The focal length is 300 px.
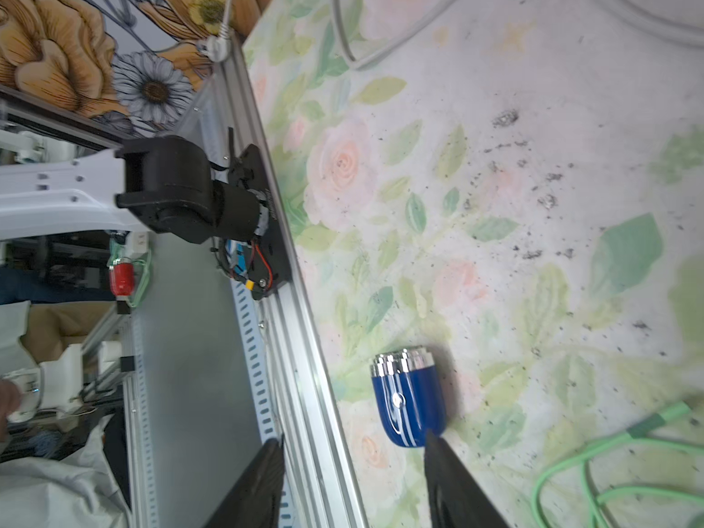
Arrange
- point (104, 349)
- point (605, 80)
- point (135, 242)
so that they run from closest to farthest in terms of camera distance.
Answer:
point (605, 80), point (135, 242), point (104, 349)

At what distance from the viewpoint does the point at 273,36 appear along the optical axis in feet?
1.452

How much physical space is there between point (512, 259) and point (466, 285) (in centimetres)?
3.8

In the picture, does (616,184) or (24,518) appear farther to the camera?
(24,518)

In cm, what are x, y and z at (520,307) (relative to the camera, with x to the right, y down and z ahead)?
(12.2, 3.0, 21.7)

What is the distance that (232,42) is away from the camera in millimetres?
514

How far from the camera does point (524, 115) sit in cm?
23.0

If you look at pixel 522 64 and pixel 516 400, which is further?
pixel 522 64

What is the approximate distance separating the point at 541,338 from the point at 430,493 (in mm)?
163

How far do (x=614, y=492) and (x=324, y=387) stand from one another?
0.240m

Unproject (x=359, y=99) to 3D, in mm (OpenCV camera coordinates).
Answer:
(8, -162, 332)

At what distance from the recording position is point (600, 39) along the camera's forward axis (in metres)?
0.207

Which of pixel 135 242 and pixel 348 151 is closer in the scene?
pixel 348 151

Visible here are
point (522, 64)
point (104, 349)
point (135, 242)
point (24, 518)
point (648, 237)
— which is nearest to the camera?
point (648, 237)

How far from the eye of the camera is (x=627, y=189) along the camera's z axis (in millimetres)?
189

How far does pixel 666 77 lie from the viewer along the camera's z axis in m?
0.184

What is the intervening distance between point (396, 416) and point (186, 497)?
43.1 centimetres

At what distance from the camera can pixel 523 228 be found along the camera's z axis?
0.727 ft

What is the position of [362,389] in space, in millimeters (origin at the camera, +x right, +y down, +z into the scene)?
(10, 116, 295)

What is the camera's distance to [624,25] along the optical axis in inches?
7.87

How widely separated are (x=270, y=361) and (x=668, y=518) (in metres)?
0.356

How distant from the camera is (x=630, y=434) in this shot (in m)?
0.172

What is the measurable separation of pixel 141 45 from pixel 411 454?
65.5cm
